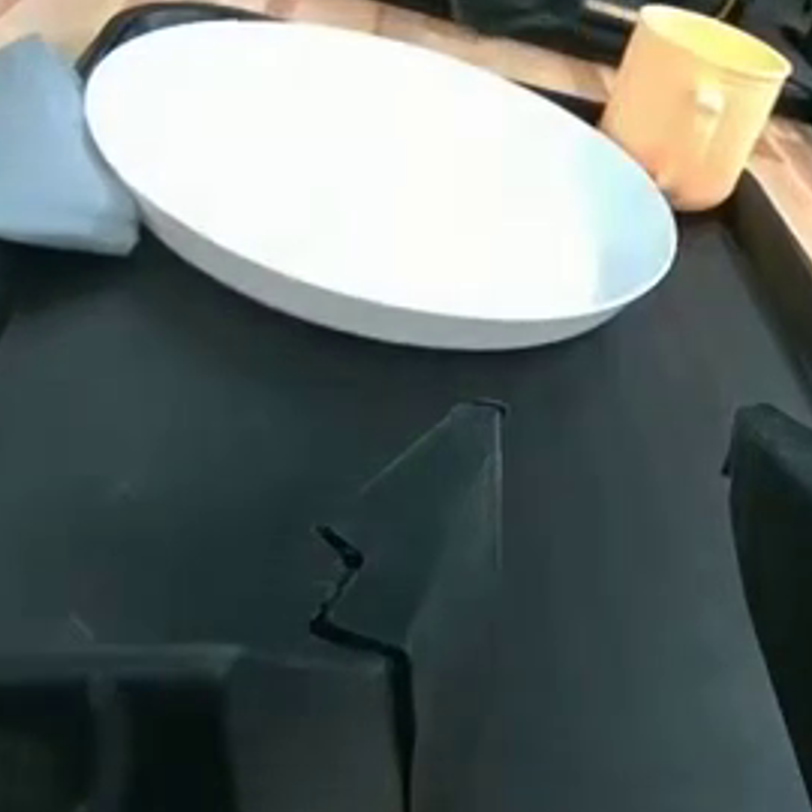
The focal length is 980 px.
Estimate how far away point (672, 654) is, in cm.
28.6
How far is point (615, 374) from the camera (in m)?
0.396
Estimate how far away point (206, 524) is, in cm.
26.9
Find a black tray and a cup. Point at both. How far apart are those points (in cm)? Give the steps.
Black tray: at (85, 443), depth ~ 27.8 cm
Cup: at (702, 73), depth ~ 50.5 cm
Gap in the image plane ~ 26.3 cm
Depth gap = 50.5 - 27.8 = 22.7 cm
Distance = sqrt(gap in the image plane**2 + depth gap**2) = sqrt(26.3**2 + 22.7**2) = 34.7 cm
